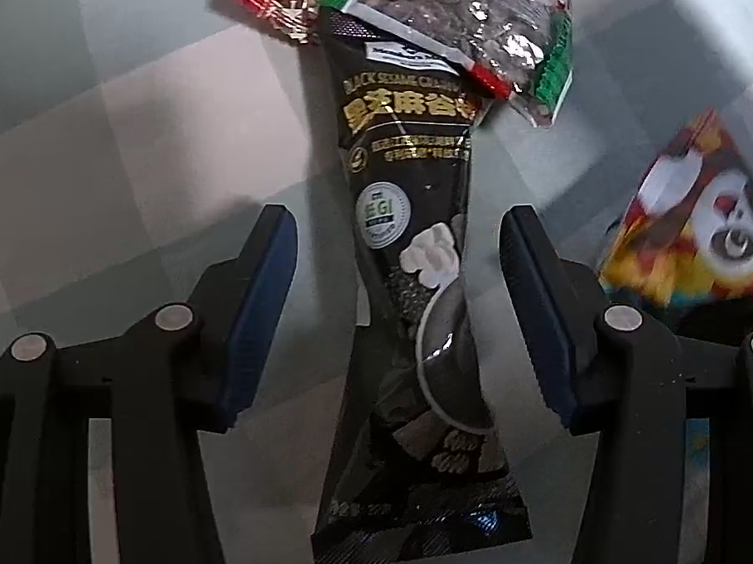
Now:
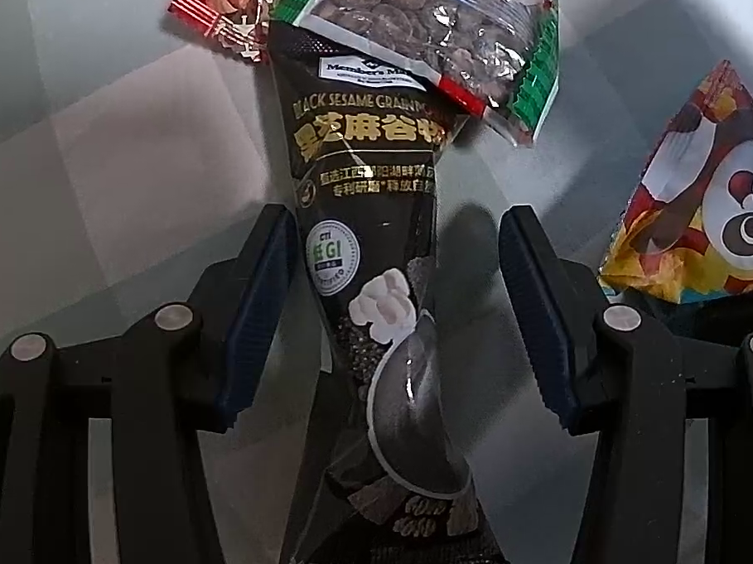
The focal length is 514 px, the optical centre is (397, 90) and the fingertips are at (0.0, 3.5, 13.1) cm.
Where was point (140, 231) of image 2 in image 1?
[189, 197]
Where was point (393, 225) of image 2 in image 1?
[436, 187]
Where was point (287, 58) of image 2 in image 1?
[335, 41]
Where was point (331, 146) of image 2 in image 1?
[381, 118]
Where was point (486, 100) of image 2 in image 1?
[511, 86]
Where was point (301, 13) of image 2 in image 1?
[349, 1]
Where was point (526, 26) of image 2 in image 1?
[546, 24]
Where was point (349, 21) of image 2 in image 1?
[393, 10]
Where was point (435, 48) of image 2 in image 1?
[469, 38]
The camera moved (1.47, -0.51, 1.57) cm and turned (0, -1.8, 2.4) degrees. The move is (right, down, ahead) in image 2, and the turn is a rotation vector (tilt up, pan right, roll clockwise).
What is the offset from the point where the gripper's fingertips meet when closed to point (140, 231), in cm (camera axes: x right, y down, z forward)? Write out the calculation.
Match in image 1: (189, 197)
Lens distortion: too large to triangulate
Estimated depth: about 12.1 cm
Right of the camera: about -6.9 cm
Down from the camera: about 3.8 cm
From the fingertips = (right, down, depth) - fingertips = (-6.9, 3.8, 12.1) - (0.0, 3.5, 13.1) = (-6.9, 0.3, -1.0) cm
Is that point where the fingertips would close? no
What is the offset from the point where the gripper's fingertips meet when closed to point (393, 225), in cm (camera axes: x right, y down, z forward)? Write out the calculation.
Match in image 1: (436, 187)
Lens distortion: small
Corrected for the turn = (436, 187) rotated by (0, 1.8, -2.4) degrees = (456, 185)
Parallax in x = 456 - 393 = 63 px
Pixels from centre = 456 - 397 = 59 px
Depth = (focal length * move right - pixels from centre * move ahead) / parallax = (514 * 1.47 - 59 * 1.57) / 63 = (755.58 - 92.63) / 63 = 662.95 / 63 = 10.5 cm
Right of the camera = (x - centre x) * depth / focal length = (393 - 397) * 10.5 / 514 = -0.1 cm
Down from the camera = (y - centre y) * depth / focal length = (225 - 90) * 10.5 / 514 = 2.8 cm
From the fingertips = (right, down, depth) - fingertips = (-0.1, 2.8, 10.5) - (0.0, 3.5, 13.1) = (-0.1, -0.7, -2.6) cm
Is that point where the fingertips would close? maybe
